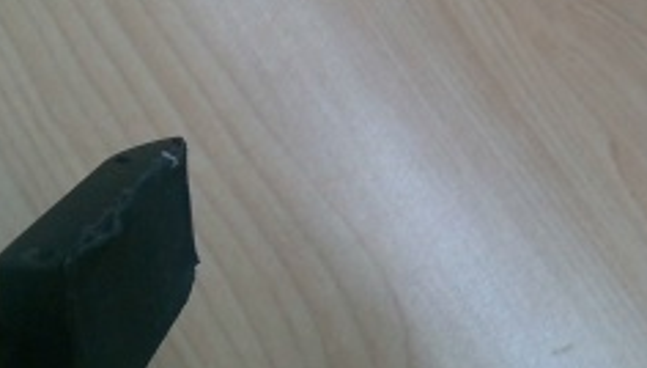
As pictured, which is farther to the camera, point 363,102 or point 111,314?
point 363,102

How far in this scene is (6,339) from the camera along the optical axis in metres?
0.070

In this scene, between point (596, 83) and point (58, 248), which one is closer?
point (58, 248)

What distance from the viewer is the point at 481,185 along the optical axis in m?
0.207

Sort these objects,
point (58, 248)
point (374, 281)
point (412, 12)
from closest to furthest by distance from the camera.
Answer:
1. point (58, 248)
2. point (374, 281)
3. point (412, 12)

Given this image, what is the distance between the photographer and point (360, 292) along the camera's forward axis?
0.648ft

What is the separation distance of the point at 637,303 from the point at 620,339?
0.045 ft

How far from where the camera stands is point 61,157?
205 mm

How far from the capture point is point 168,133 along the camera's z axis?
20.8 centimetres

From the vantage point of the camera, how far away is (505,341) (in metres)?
0.195

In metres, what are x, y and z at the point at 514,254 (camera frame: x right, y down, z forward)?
(0.065, 0.024, 0.201)

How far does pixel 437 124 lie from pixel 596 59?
2.77 inches

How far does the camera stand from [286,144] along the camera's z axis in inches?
8.19

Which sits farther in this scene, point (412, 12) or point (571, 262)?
point (412, 12)

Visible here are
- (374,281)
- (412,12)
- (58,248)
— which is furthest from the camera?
(412,12)

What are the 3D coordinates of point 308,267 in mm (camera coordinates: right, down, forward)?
(-4, 27, 199)

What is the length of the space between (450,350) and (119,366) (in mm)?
137

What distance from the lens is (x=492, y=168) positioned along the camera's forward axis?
208 mm

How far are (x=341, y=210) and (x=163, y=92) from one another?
0.245 feet

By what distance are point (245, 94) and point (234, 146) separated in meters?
0.019

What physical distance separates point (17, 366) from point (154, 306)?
0.75 inches

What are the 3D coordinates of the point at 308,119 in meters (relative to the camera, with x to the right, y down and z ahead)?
(-0.005, -0.023, 0.210)

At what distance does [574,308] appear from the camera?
198 mm
